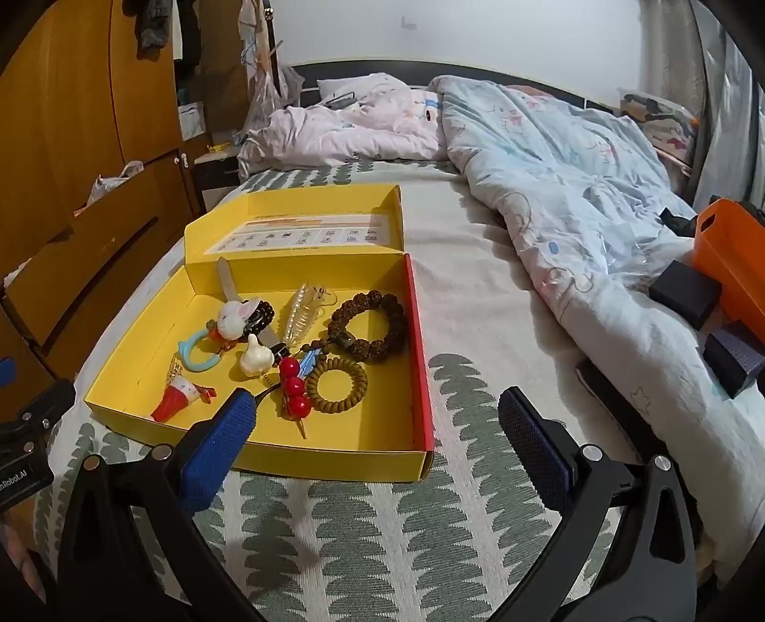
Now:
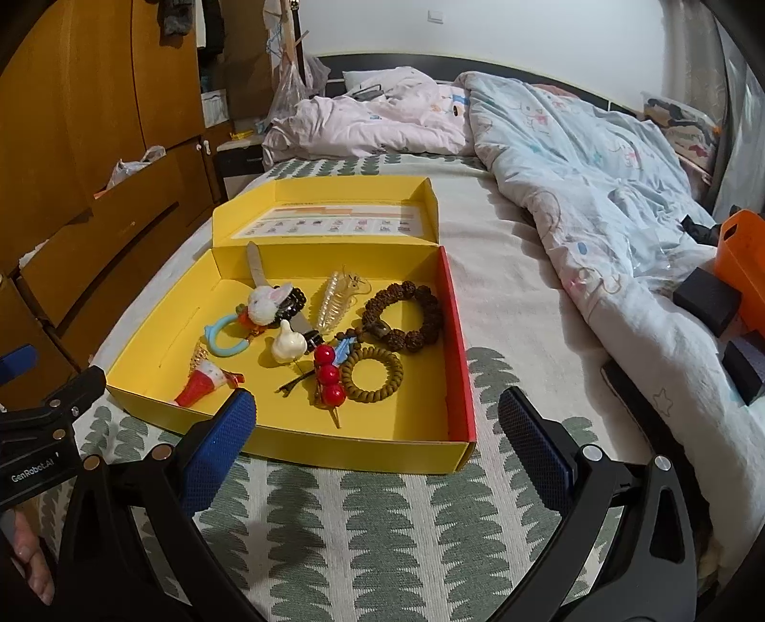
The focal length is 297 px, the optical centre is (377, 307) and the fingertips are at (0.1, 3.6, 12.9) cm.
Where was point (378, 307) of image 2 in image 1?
[343, 318]
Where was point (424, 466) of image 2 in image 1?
[389, 474]
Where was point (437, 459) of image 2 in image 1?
[402, 467]
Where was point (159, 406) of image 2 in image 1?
[137, 422]
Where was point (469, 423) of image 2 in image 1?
[427, 432]
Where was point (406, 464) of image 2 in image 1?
[371, 473]
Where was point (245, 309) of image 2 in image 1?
[215, 325]
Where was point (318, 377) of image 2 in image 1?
[284, 389]
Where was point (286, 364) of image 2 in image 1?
[255, 377]
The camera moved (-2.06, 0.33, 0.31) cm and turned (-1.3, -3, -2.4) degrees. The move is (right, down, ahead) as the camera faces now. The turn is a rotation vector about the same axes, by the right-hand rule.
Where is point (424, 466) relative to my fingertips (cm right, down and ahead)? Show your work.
Match in image 1: (389, 474)
Lens distortion: too large to triangulate
Depth ≈ 18.2 cm
Right of the camera ≈ 3.2 cm
Down from the camera ≈ 10.9 cm
From the fingertips = (right, down, depth) - fingertips = (3.2, 10.9, 18.2) - (0.1, 3.6, 12.9) = (3.1, 7.3, 5.3) cm
Is that point where the fingertips would close? no
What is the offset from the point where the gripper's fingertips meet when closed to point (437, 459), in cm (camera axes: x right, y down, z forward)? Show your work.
Match in image 1: (402, 467)
Lens distortion: too large to triangulate
Depth ≈ 17.3 cm
Right of the camera ≈ 3.9 cm
Down from the camera ≈ 9.9 cm
From the fingertips = (right, down, depth) - fingertips = (3.9, 9.9, 17.3) - (0.1, 3.6, 12.9) = (3.8, 6.3, 4.4) cm
Is that point where the fingertips would close? no
